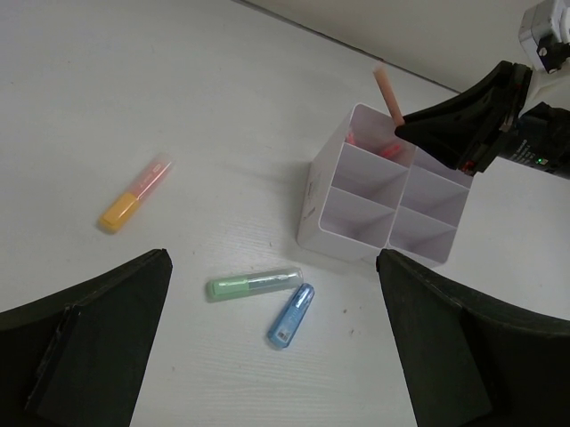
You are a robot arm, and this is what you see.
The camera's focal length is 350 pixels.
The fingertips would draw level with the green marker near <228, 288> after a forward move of 107 mm.
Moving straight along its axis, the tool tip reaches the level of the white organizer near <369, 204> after 199 mm.
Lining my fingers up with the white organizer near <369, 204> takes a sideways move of 106 mm to the right.
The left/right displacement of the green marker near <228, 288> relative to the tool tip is 61 mm to the left.
